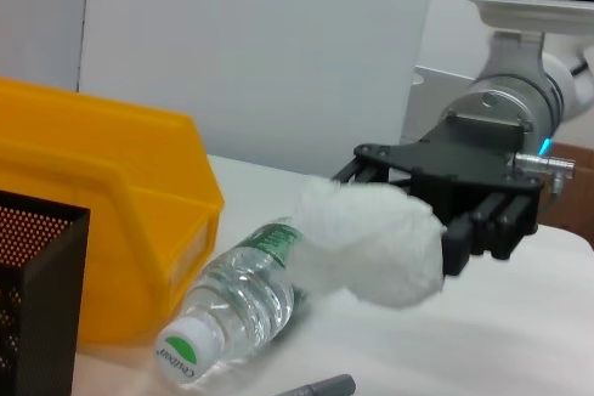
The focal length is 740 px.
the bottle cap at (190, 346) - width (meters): 0.034
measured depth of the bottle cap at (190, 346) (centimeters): 39.5
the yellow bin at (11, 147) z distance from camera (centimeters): 42.1
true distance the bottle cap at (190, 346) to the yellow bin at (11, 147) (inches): 5.9
